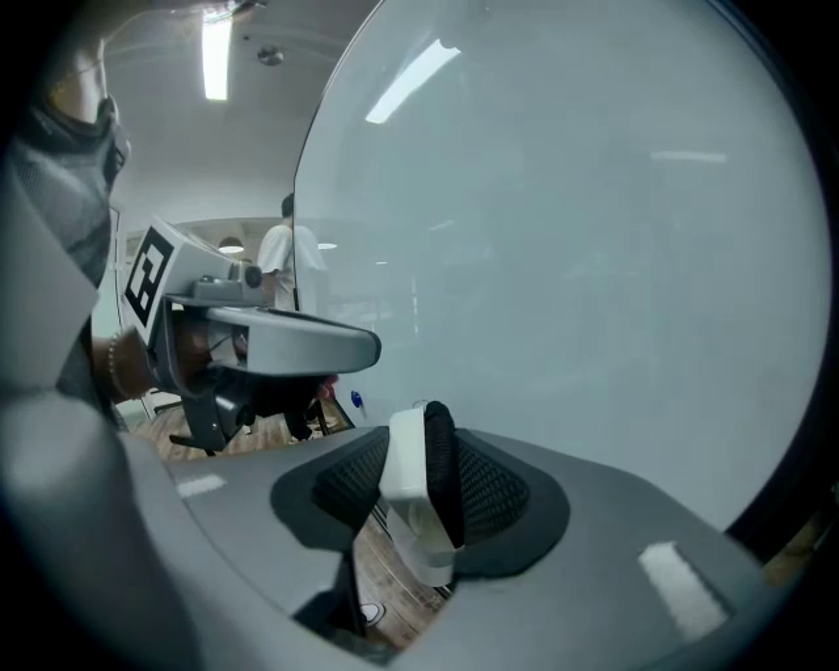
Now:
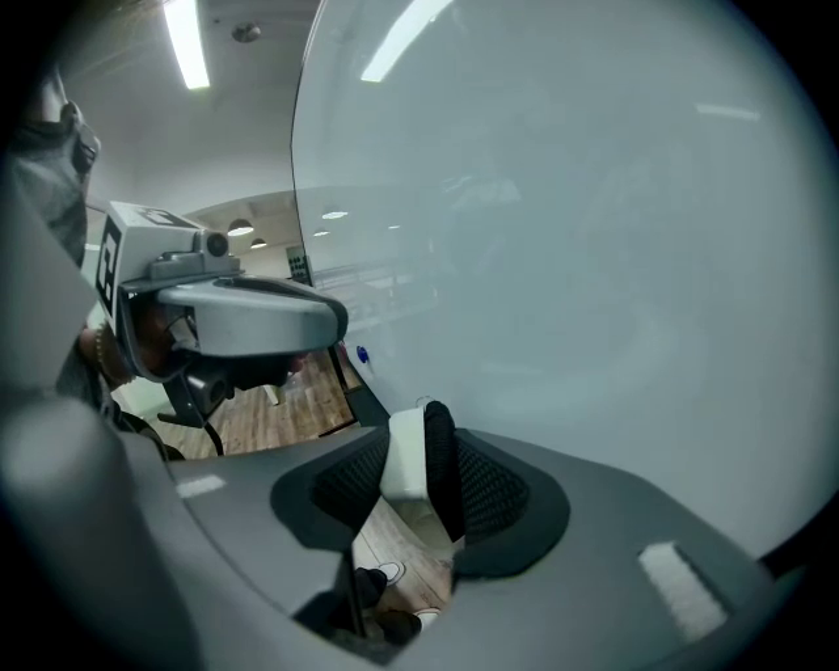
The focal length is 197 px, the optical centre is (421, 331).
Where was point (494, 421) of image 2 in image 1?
hidden
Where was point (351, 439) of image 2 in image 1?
on the gripper
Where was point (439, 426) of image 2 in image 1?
on the gripper
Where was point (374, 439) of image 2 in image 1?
on the gripper
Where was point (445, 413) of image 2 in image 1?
on the gripper
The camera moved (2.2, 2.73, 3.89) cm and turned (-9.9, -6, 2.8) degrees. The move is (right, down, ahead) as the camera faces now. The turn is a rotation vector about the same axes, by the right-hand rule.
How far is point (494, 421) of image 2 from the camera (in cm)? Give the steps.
Same point in image 1: hidden, so can't triangulate
Depth by eye ≈ 11.6 cm
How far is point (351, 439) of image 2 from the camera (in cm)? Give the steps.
Same point in image 1: it moves with the camera, so can't triangulate
Depth by eye ≈ 8.3 cm
